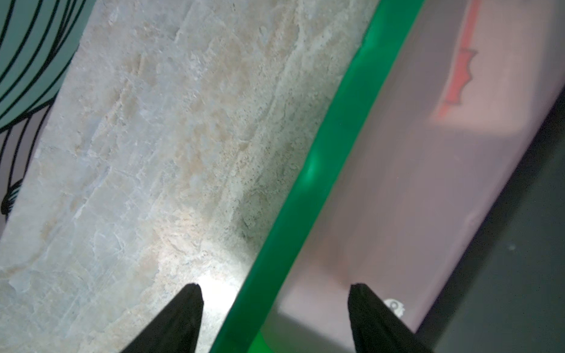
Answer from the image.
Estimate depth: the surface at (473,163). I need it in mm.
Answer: 106 millimeters
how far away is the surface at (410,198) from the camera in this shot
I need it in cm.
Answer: 11.3 centimeters
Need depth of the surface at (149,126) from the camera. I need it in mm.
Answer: 126 millimeters
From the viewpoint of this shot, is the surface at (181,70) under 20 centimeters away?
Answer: yes
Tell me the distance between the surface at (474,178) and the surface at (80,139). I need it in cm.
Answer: 23.4 centimeters
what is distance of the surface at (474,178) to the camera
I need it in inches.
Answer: 4.2 inches
